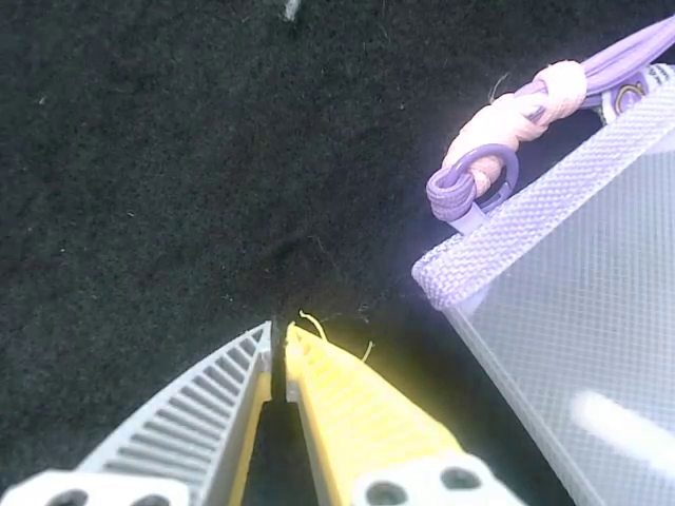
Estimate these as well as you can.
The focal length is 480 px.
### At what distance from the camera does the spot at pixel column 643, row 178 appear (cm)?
16.0 cm

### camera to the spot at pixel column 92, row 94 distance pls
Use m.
0.165 m

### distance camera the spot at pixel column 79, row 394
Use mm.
159 mm

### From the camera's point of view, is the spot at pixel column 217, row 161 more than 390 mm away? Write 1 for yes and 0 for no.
0

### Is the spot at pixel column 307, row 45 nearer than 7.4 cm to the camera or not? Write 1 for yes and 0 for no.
0

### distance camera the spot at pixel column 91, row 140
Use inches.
6.4 in

